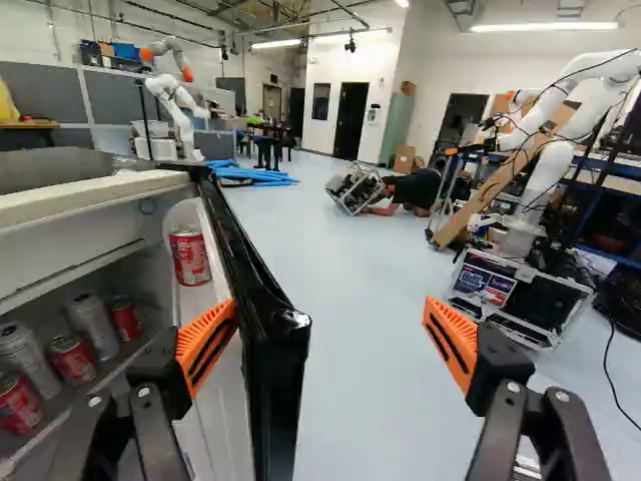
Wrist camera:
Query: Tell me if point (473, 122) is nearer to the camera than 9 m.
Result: yep
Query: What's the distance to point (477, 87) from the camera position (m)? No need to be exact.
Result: Close to 5.6 m.
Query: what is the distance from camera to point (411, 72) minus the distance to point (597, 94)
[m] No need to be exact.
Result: 5.1 m farther.
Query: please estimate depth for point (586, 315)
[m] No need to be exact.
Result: Roughly 1.6 m.
